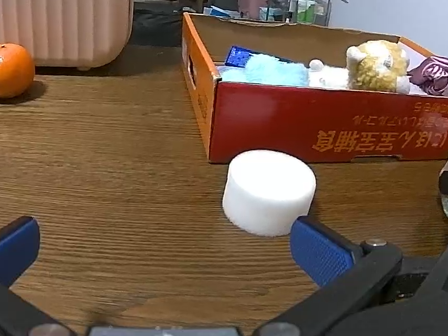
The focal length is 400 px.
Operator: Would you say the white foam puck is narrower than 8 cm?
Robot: yep
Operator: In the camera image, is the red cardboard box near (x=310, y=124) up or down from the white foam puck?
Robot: up
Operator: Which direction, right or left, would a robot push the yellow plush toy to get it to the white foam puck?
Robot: left
